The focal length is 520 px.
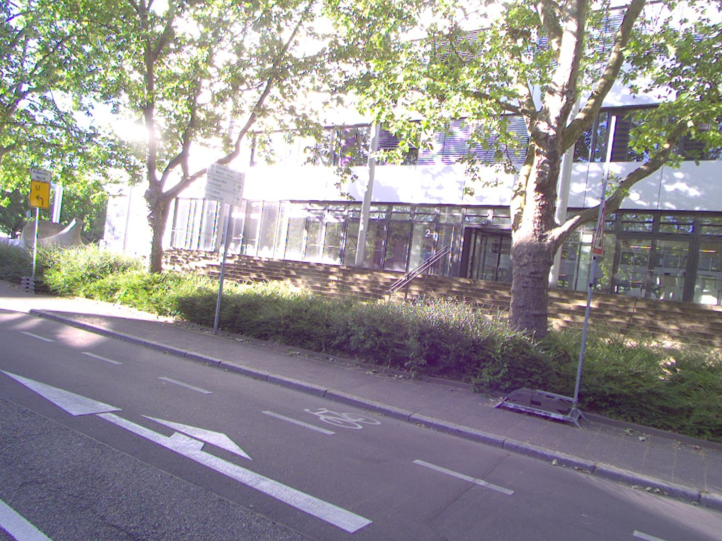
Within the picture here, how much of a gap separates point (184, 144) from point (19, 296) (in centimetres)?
615

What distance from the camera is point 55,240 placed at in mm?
18187

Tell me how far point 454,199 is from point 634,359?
15.3 meters

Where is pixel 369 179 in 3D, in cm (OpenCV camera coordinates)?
(34, -344, 2056)

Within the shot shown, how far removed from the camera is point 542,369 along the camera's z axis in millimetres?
7839

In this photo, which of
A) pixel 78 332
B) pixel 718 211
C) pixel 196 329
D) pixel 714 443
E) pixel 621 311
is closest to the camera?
pixel 714 443

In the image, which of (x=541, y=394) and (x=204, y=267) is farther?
(x=204, y=267)

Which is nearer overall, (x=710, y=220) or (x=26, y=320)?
(x=26, y=320)

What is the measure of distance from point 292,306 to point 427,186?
13630 millimetres

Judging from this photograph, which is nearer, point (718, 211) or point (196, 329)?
point (196, 329)

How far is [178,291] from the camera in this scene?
13.2 metres

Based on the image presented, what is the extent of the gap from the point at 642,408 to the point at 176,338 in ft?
27.6

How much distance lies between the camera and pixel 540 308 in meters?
8.53

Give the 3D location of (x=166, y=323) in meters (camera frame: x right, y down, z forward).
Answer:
(-4.63, 1.22, 12.34)

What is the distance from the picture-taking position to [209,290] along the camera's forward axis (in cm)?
1286

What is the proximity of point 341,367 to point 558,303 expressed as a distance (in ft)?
27.9

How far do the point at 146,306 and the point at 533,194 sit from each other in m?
9.44

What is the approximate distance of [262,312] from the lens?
37.3 feet

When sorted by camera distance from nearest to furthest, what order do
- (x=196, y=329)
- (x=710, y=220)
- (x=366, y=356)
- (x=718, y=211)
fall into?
(x=366, y=356)
(x=196, y=329)
(x=718, y=211)
(x=710, y=220)

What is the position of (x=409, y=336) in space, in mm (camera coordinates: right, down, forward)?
(876, 1132, 9213)

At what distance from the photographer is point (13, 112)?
20.4m

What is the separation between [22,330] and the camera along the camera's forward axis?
953cm

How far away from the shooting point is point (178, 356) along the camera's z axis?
9201 millimetres
